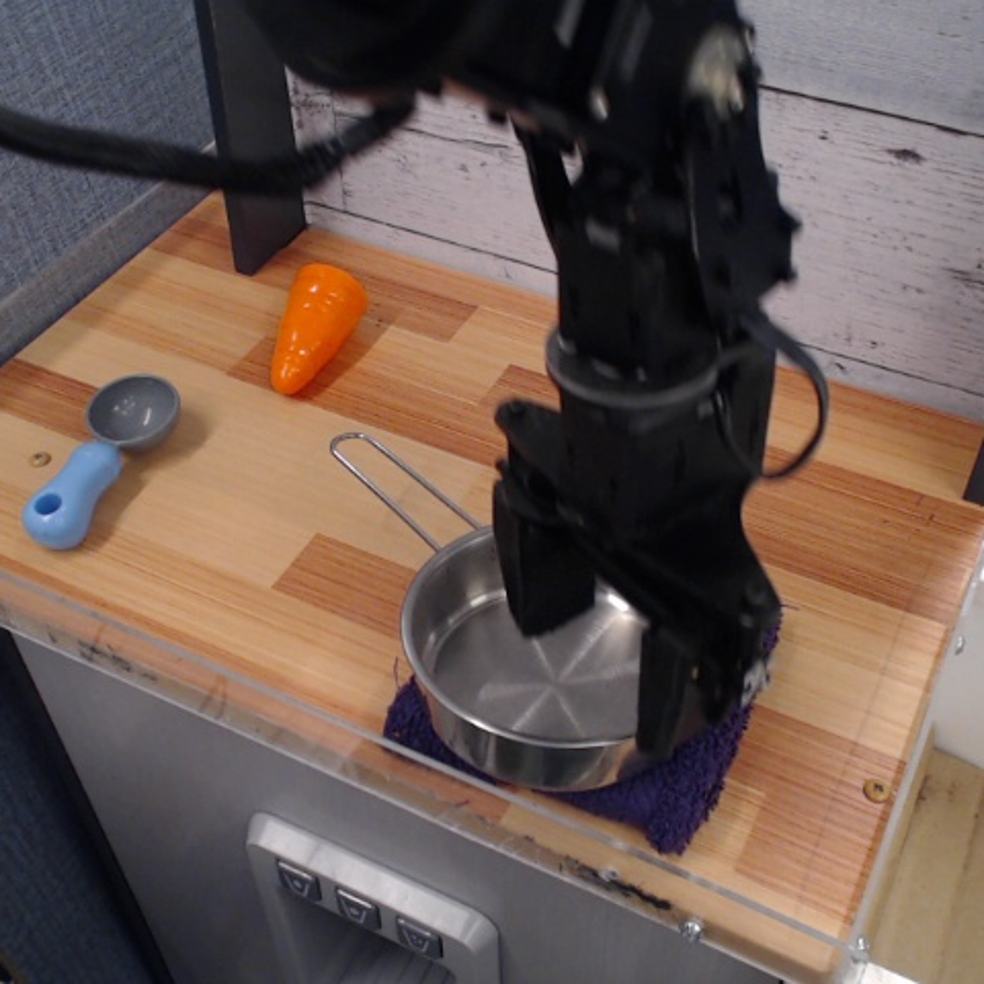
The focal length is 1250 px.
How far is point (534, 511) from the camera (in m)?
0.336
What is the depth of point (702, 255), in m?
0.247
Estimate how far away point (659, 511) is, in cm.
29.9
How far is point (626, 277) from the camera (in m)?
0.258
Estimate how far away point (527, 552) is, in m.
0.343
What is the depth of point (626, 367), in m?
0.272
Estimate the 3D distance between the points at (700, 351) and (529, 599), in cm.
10.5
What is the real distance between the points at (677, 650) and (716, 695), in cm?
4.1
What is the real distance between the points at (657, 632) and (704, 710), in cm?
4.0
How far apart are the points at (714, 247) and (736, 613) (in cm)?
8.3
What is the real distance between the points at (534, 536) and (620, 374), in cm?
8.1
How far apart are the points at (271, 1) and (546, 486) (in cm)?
18.2
